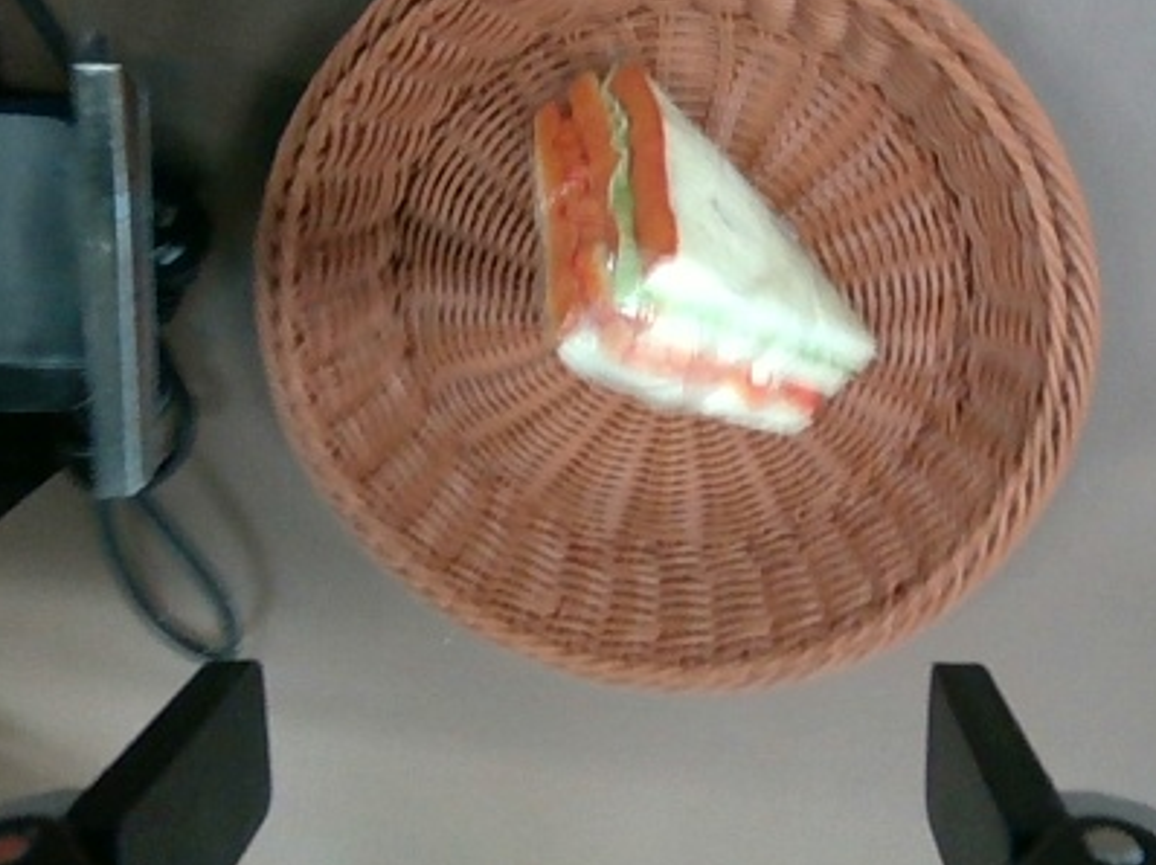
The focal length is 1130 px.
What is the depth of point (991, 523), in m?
0.40
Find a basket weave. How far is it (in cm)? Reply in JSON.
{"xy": [634, 547], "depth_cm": 47.1}
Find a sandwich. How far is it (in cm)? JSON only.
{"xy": [692, 303], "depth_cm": 31.2}
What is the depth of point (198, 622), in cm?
52.1
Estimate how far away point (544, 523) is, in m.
0.47
